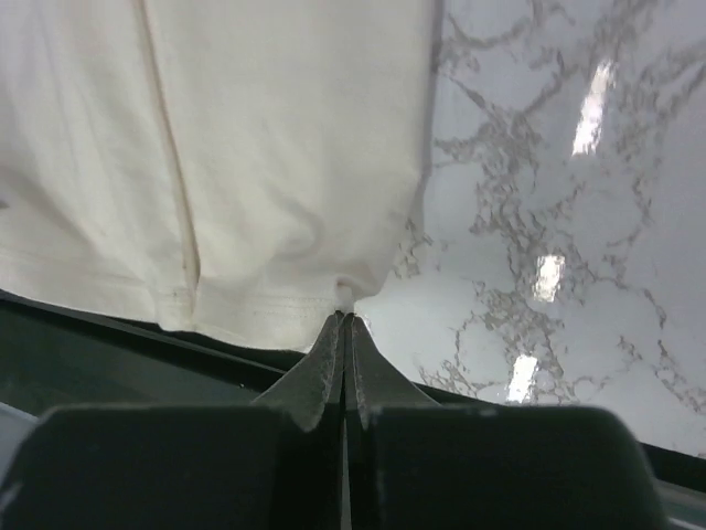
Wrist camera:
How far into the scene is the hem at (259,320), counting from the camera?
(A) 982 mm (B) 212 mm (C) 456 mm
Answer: B
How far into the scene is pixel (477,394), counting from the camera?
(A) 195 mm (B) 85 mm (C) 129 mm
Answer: A
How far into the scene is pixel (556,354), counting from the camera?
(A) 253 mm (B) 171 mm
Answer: B
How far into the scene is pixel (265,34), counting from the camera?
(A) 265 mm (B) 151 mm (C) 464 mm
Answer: B
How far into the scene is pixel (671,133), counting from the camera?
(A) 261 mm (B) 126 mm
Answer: B
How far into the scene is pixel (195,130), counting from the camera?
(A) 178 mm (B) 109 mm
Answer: A
